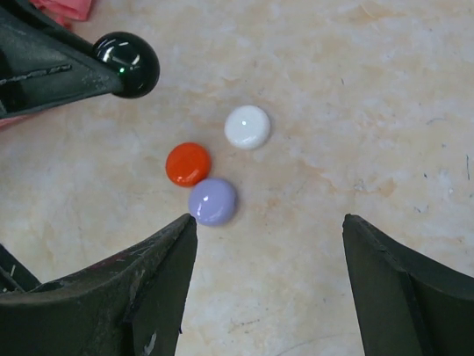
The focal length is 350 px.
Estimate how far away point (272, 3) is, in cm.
42.7
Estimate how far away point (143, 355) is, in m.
0.09
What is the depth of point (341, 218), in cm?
33.0
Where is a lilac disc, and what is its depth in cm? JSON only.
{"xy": [213, 196], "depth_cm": 34.2}
